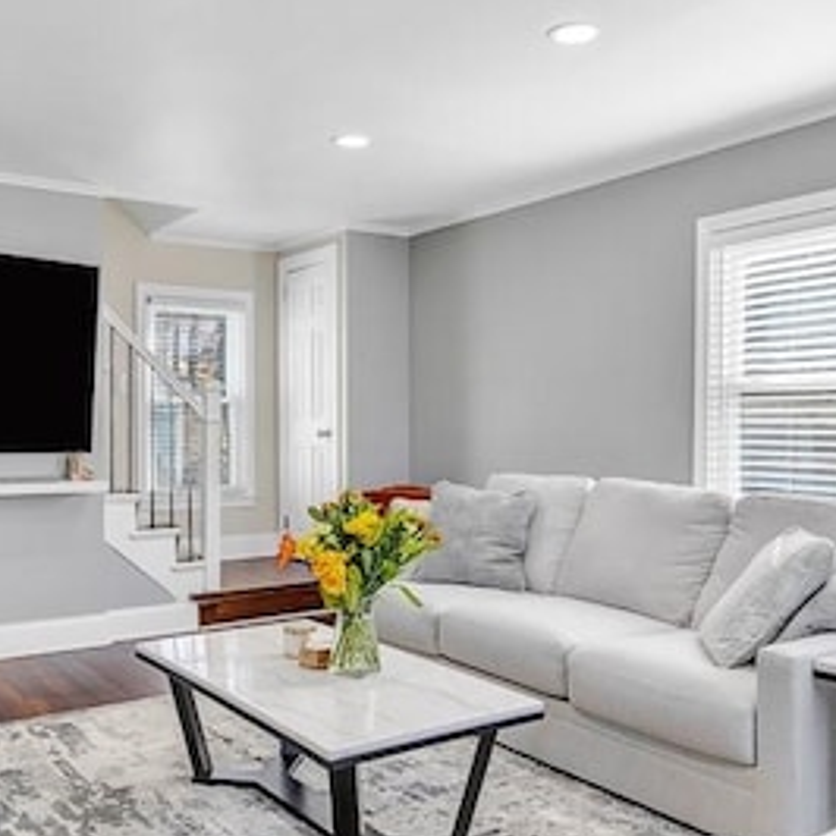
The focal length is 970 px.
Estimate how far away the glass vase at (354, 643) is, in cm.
292.4
